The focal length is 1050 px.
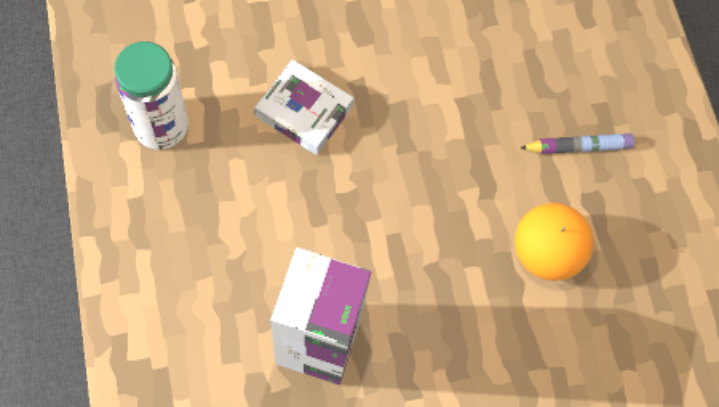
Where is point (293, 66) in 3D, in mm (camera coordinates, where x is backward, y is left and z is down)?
(-1168, 74, -154)

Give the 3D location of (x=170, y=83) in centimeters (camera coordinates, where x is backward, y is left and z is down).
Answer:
(-103.6, 18.8, -11.9)

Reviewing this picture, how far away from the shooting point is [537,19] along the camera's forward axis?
1233 millimetres

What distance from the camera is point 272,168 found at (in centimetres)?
115.4

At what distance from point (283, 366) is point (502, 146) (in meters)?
0.34

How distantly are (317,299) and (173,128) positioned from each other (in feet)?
1.01

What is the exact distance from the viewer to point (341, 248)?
3.702ft

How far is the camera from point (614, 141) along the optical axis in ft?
3.83

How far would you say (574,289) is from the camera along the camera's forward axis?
1.13m

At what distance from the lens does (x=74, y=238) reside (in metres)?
1.12

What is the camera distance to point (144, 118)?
42.10 inches

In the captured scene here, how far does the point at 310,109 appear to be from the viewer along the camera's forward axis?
115.1 centimetres

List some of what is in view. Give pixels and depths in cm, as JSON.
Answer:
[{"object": "marker", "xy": [582, 144], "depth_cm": 116.5}, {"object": "box", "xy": [318, 315], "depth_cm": 89.8}, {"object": "jar", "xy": [150, 94], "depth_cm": 102.3}]
